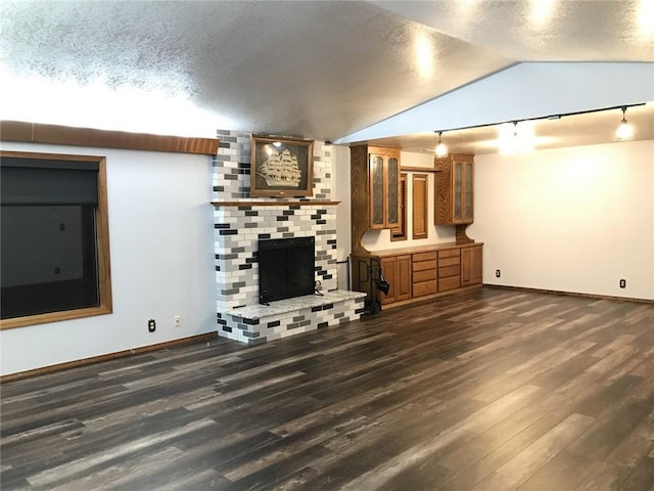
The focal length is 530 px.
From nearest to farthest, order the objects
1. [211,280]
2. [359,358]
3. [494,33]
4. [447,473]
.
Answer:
[447,473], [494,33], [359,358], [211,280]

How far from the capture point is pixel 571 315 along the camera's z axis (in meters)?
6.66

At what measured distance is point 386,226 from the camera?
294 inches

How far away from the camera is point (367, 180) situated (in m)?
7.17

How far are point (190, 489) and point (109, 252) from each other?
295 cm

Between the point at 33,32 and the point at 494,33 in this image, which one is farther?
the point at 494,33

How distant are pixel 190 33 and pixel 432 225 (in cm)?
611

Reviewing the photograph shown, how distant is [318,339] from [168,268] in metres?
1.73

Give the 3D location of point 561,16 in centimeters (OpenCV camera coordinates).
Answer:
(148, -144, 336)

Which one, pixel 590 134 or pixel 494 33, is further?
pixel 590 134

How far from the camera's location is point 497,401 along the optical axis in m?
3.83

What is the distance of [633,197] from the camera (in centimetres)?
742

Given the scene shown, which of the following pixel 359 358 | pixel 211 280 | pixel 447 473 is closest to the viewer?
pixel 447 473

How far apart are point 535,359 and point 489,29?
113 inches

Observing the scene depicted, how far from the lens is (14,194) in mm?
4449

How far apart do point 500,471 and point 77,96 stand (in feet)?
13.4

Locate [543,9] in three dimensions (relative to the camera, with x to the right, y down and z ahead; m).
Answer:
(1.31, -1.43, 3.24)

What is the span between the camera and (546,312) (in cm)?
688

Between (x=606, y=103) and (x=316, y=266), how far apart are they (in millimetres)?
3618

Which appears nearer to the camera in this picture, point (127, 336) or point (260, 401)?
point (260, 401)

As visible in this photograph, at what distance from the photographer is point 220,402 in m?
3.91

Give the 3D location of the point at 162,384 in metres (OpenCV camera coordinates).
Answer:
(-1.33, 1.13, 4.34)

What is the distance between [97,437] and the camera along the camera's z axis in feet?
11.0
